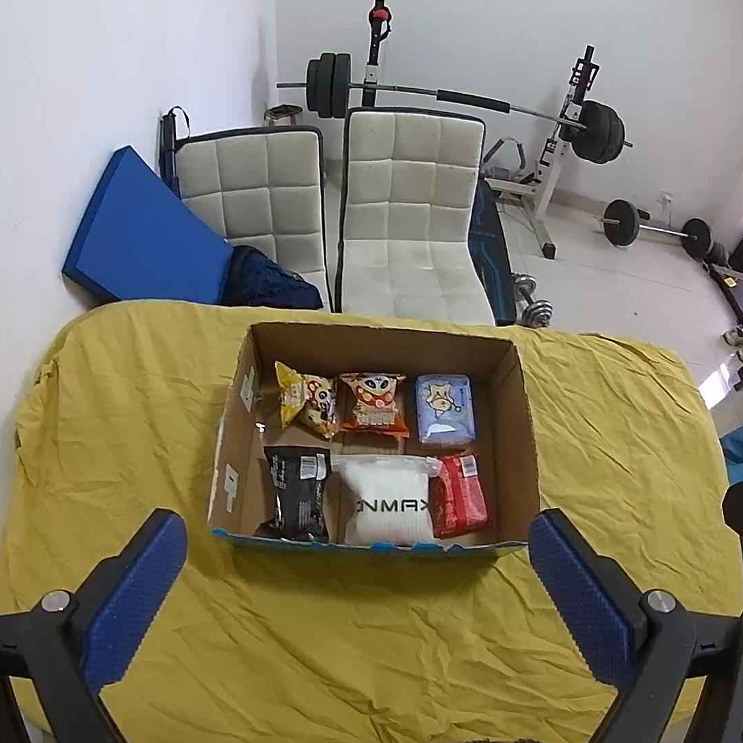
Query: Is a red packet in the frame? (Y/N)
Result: Y
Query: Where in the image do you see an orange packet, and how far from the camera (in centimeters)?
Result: (x=373, y=403), 51.1 cm
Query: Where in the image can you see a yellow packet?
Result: (x=305, y=400)
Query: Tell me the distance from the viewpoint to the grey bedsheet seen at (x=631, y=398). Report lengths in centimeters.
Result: I don't see the grey bedsheet anywhere in the frame.
